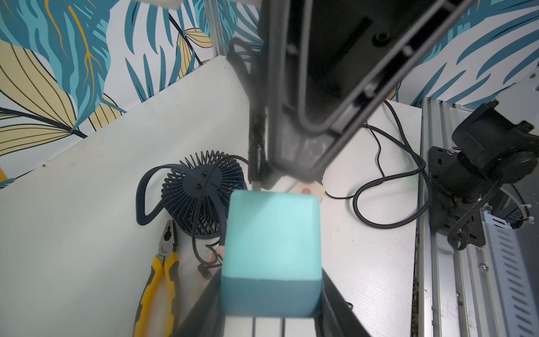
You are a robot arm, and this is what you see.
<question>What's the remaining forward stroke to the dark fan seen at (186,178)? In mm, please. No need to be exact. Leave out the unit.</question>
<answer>195</answer>
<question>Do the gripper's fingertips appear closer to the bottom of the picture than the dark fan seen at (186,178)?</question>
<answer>yes</answer>
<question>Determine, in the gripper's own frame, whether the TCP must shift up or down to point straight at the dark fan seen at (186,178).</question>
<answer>down</answer>
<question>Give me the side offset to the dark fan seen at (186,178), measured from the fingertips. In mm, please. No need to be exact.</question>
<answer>130 left</answer>
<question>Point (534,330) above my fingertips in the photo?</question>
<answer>no</answer>
